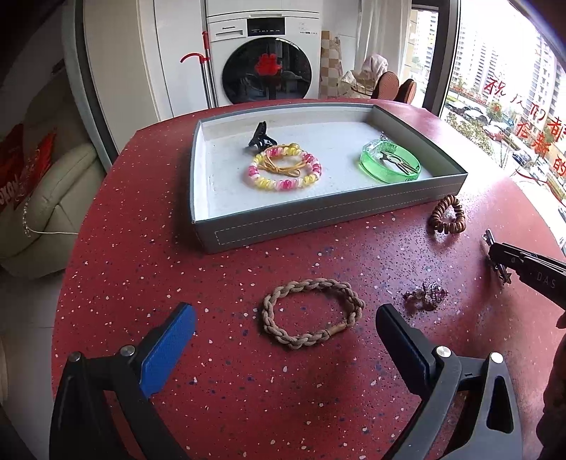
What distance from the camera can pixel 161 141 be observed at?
12.18 inches

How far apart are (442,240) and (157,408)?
0.268 m

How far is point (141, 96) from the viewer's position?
61.9 cm

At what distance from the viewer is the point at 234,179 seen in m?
0.217

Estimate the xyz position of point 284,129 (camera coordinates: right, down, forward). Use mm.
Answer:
(-2, -166, 291)

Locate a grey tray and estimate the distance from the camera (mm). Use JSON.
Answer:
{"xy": [318, 218], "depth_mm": 165}

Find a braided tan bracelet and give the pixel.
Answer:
[313, 312]

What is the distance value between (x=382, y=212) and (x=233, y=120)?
0.776 feet

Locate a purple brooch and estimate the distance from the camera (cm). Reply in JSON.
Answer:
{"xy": [428, 293], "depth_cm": 12.5}

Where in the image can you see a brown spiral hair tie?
(446, 216)

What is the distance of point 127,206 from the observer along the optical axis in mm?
208

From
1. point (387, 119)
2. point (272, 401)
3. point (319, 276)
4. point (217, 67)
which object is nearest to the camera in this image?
point (272, 401)

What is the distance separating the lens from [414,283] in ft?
0.474

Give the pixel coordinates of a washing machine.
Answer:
[263,53]

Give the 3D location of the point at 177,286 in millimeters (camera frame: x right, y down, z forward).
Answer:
(-80, 33, 147)

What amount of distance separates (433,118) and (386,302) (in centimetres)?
56.0

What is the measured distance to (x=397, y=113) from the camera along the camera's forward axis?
1.268 feet

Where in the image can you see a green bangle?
(389,164)

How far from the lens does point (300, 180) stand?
0.646ft

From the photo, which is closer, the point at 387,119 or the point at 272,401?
the point at 272,401

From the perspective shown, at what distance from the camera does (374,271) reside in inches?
6.02

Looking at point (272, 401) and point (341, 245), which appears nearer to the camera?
point (272, 401)

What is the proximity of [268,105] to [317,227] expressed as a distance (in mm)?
347
